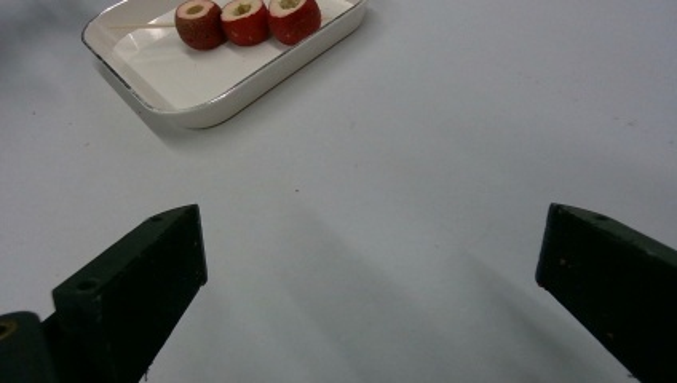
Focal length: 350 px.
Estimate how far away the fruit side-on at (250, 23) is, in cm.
20.2
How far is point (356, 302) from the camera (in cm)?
11.8
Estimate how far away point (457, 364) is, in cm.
10.3
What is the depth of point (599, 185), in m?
0.129
